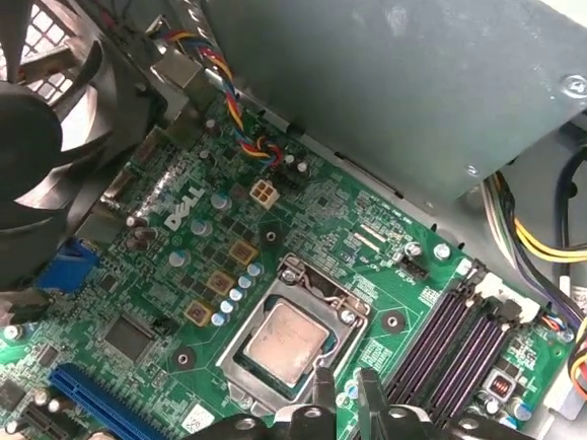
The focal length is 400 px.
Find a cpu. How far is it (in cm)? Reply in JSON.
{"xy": [288, 347], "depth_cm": 19.3}
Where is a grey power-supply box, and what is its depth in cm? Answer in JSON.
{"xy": [406, 73], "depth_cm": 11.4}
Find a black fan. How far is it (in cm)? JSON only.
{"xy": [41, 135], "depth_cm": 12.0}
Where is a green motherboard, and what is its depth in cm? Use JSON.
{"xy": [153, 285], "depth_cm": 20.4}
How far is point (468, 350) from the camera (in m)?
0.192
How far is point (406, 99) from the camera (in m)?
0.127
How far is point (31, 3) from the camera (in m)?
0.109
